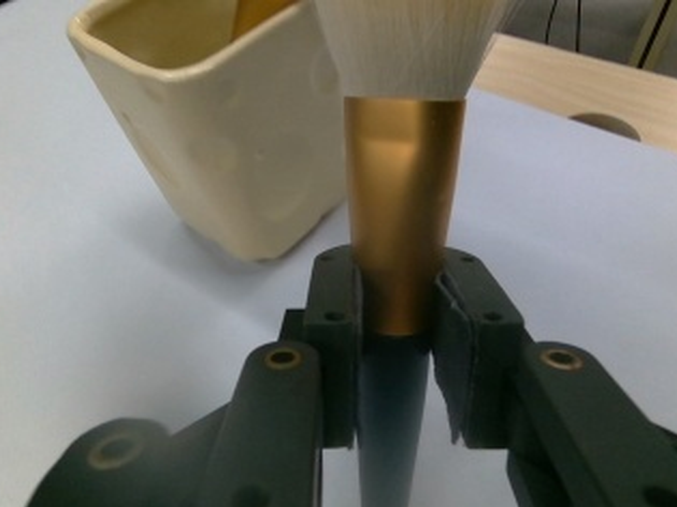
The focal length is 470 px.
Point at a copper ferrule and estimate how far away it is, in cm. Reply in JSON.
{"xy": [400, 129], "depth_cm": 6.8}
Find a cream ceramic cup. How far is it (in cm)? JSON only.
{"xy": [226, 106], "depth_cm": 15.7}
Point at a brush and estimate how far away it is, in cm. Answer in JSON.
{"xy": [407, 46], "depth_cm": 6.3}
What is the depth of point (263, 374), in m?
0.066
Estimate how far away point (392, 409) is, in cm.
8.9
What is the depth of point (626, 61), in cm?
134.4
